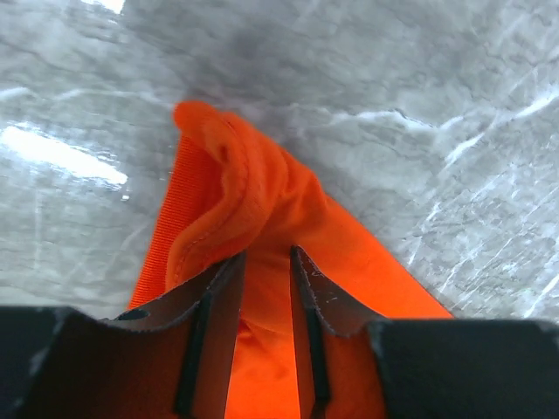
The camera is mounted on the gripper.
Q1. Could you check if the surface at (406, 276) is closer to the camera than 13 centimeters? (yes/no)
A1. No.

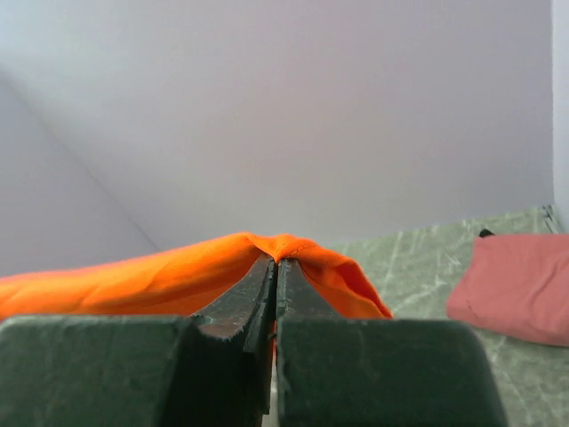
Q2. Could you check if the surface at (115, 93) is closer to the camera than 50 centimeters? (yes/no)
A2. No.

